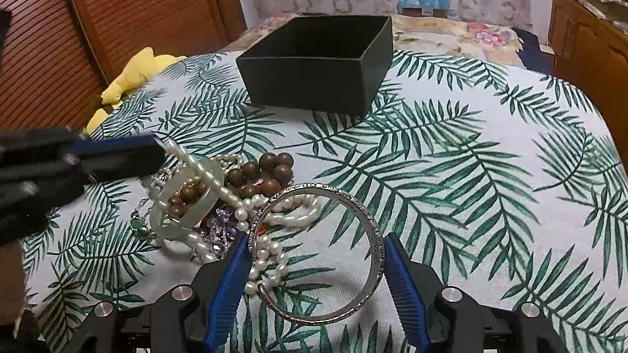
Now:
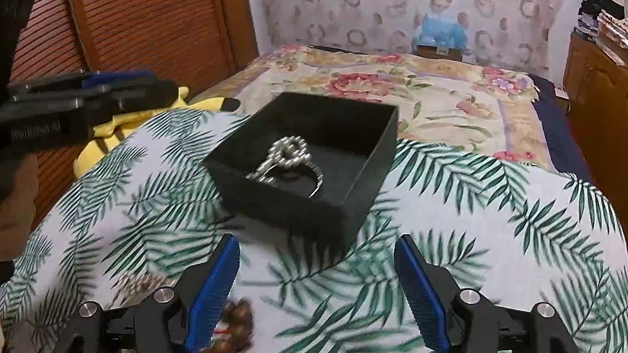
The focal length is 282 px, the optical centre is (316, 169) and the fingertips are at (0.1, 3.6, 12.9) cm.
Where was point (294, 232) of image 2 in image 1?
[317, 109]
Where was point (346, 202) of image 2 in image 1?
[362, 63]
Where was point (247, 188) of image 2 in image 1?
[277, 70]
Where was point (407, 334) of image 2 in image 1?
[428, 162]
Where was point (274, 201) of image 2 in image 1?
[299, 73]
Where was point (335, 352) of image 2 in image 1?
[369, 182]
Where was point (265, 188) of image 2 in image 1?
[294, 63]
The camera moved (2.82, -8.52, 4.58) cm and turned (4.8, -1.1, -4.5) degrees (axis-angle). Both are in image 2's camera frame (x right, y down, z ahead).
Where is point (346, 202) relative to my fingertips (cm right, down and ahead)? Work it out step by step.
Same point in image 1: (362, 63)
Lens distortion: too large to triangulate
Estimated depth ≈ 16.8 cm
Right of the camera = (x − centre x) × depth ÷ focal length = (346 − 316) × 16.8 ÷ 282 = 1.8 cm
Down from the camera = (y − centre y) × depth ÷ focal length = (202 − 169) × 16.8 ÷ 282 = 2.0 cm
From the fingertips = (right, down, depth) − fingertips = (1.8, 2.0, 16.8) − (0.1, 3.6, 12.9) = (1.7, -1.6, 3.9) cm
Would the fingertips close on that exact spot? no
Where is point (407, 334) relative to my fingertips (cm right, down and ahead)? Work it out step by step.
Same point in image 1: (428, 162)
Lens distortion: too large to triangulate
Estimated depth ≈ 14.9 cm
Right of the camera ≈ 5.7 cm
Down from the camera ≈ 10.4 cm
From the fingertips = (right, down, depth) − fingertips = (5.7, 10.4, 14.9) − (0.1, 3.6, 12.9) = (5.6, 6.8, 2.0) cm
Would the fingertips close on that exact spot? no
